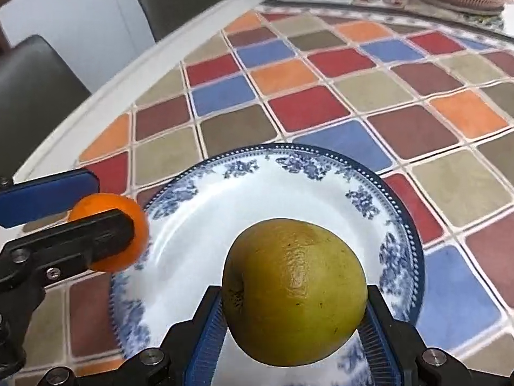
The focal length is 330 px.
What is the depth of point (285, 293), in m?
0.09
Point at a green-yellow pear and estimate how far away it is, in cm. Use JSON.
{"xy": [295, 291], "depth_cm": 9.0}
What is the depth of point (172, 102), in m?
0.37
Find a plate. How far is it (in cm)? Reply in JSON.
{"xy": [287, 167], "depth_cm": 26.6}
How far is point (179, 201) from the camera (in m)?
0.26
